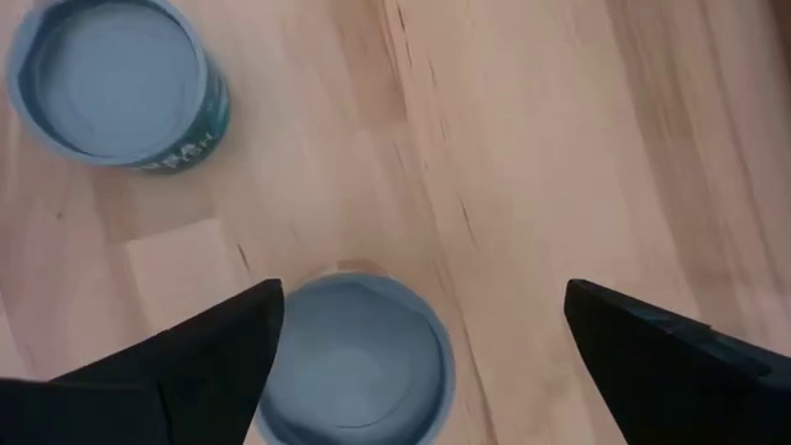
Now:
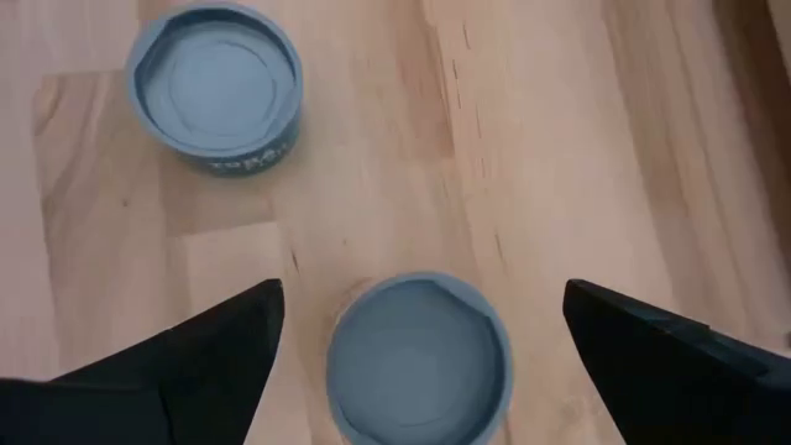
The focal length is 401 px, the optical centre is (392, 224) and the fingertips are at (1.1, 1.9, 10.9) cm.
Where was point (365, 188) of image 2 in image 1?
[308, 169]
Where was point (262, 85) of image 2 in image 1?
[168, 74]
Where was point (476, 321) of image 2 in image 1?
[414, 316]
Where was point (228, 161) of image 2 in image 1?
[143, 164]
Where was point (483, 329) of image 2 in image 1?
[422, 324]
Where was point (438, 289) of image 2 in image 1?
[363, 288]
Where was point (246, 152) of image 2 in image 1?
[160, 151]
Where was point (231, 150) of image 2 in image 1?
[144, 151]
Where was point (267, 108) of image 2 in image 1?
[177, 99]
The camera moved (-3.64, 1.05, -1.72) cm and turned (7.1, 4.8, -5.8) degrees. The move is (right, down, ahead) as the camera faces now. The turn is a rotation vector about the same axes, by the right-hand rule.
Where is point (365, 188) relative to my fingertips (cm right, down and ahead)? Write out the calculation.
Match in image 1: (308, 169)
Lens distortion: small
Corrected for the turn = (308, 169) rotated by (-7.1, -4.8, 5.8) degrees = (277, 208)
Disparity in x = 277 − 365 = -88 px
Pixels from centre = 277 − 392 = -115 px
Depth = (focal length × move right − pixels from centre × move ahead) / disparity = (401 × (-3.64) − (-115) × (-1.72)) / (-88) = (-1459.64 − 197.8) / (-88) = -1657.44 / (-88) = 18.8 cm
Right of the camera = (x − centre x) × depth / focal length = (365 − 392) × 18.8 / 401 = -1.3 cm
Down from the camera = (y − centre y) × depth / focal length = (188 − 224) × 18.8 / 401 = -1.7 cm
From the fingertips = (right, down, depth) − fingertips = (-1.3, -1.7, 18.8) − (1.1, 1.9, 10.9) = (-2.4, -3.6, 7.9) cm
Is that point where the fingertips would close? no
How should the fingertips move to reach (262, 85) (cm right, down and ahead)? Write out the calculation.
Match in image 1: (168, 74)
Lens distortion: small
Corrected for the turn = (168, 74) rotated by (-7.1, -4.8, 5.8) degrees = (147, 99)
Disparity in x = 147 − 262 = -115 px
Pixels from centre = 147 − 392 = -245 px
Depth = (focal length × move right − pixels from centre × move ahead) / disparity = (401 × (-3.64) − (-245) × (-1.72)) / (-115) = (-1459.64 − 421.4) / (-115) = -1881.04 / (-115) = 16.4 cm
Right of the camera = (x − centre x) × depth / focal length = (262 − 392) × 16.4 / 401 = -5.3 cm
Down from the camera = (y − centre y) × depth / focal length = (85 − 224) × 16.4 / 401 = -5.7 cm
From the fingertips = (right, down, depth) − fingertips = (-5.3, -5.7, 16.4) − (1.1, 1.9, 10.9) = (-6.4, -7.6, 5.5) cm
Is that point where the fingertips would close? no
